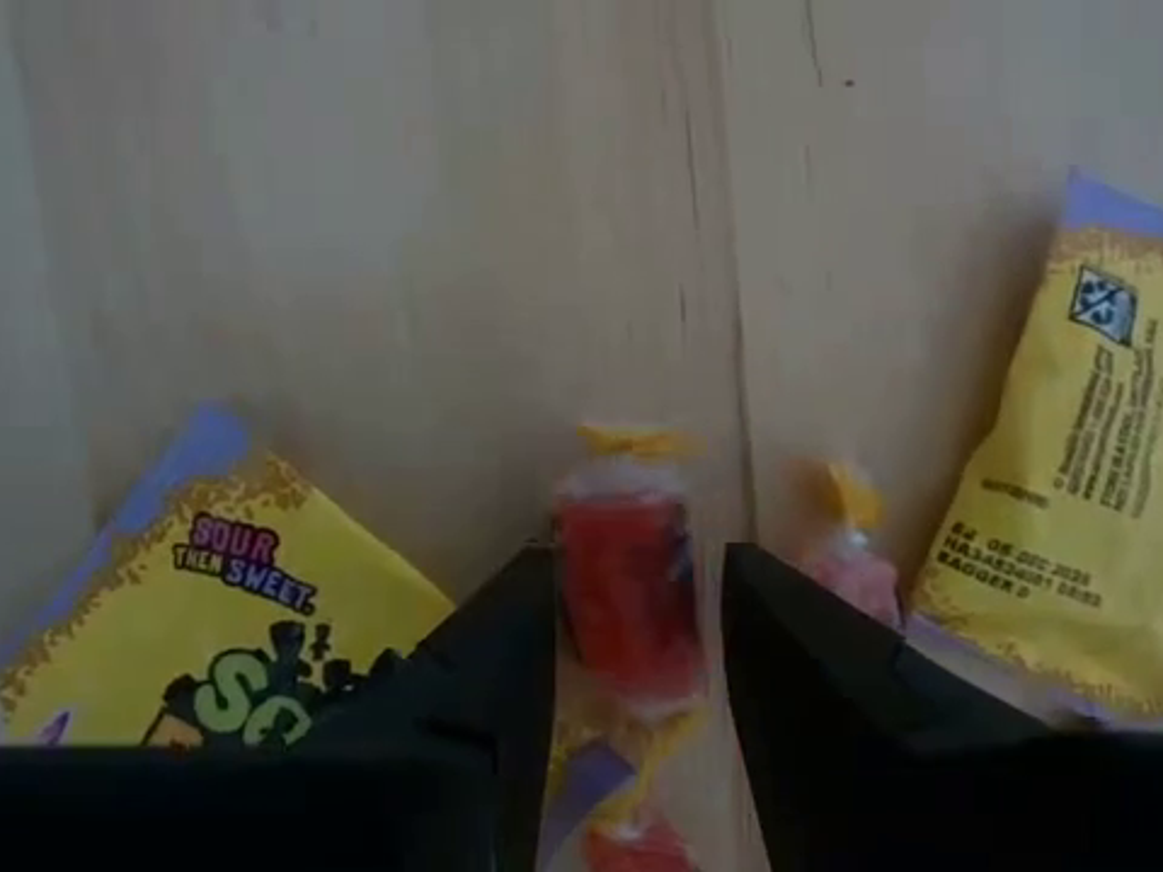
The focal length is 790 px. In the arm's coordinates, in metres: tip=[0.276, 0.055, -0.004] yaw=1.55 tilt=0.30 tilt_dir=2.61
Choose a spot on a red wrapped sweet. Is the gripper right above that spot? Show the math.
Red wrapped sweet: at (626, 563)
Spot straight below the gripper: (621, 573)
Offset right in the picture ~ 0.000 m
Offset up in the picture ~ 0.002 m
Picture right, in the arm's axes = (cos(yaw), sin(yaw)) = (cos(1.55), sin(1.55)) = (0.021, 1.000)
Picture up, in the arm's axes = (-sin(yaw), cos(yaw)) = (-1.000, 0.021)
Move = offset right * picture right + offset up * picture up = 0.000 * (0.021, 1.000) + 0.002 * (-1.000, 0.021) = (-0.002, 0.000) m
Target = tip + move = (0.276, 0.055) + (-0.002, 0.000) = (0.274, 0.055) m
Length of the move = sqrt((-0.002)**2 + 0.000**2) = 0.002 m
Lined up (within 0.02 m)? 0.002 < 0.02, so yes
